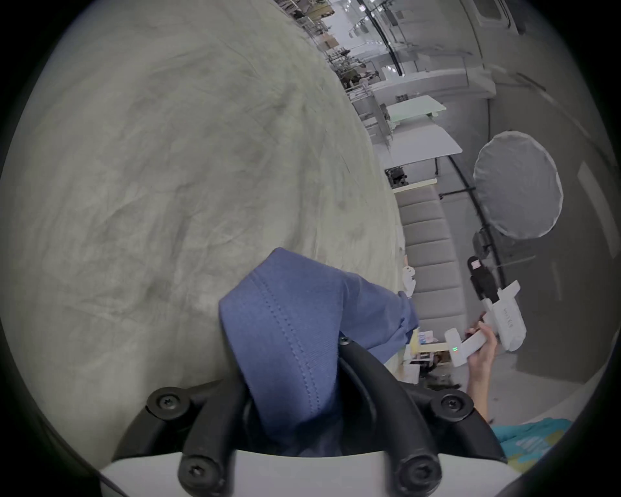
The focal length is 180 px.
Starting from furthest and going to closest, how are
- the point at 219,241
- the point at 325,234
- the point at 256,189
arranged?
1. the point at 325,234
2. the point at 256,189
3. the point at 219,241

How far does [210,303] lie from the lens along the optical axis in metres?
0.076

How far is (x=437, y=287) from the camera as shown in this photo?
0.904 m

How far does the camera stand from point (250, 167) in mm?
117

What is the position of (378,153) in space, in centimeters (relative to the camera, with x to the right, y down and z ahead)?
(125.9, -176.5, 296.1)

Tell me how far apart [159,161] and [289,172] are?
0.114 m

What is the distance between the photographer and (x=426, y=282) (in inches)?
37.46

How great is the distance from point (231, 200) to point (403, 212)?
53.11 inches

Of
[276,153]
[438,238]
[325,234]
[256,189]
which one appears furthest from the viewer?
[438,238]

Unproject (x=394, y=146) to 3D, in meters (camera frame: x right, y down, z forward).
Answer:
(1.537, -1.881, 2.823)

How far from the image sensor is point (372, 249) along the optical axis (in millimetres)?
365

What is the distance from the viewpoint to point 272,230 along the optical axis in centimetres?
12.7

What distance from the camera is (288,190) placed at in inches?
6.01

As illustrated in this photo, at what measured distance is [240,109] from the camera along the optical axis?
113mm

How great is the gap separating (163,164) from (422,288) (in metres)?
1.186

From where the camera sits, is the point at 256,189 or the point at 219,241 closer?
the point at 219,241

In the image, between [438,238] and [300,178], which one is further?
[438,238]

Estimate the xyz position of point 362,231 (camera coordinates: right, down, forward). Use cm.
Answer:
(9.4, -3.3, 32.5)

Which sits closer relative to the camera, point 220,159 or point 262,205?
point 220,159

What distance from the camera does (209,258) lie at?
82mm

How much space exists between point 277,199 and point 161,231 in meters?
0.090

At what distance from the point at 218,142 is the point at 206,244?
2.63 inches

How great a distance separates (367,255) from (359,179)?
0.189 meters
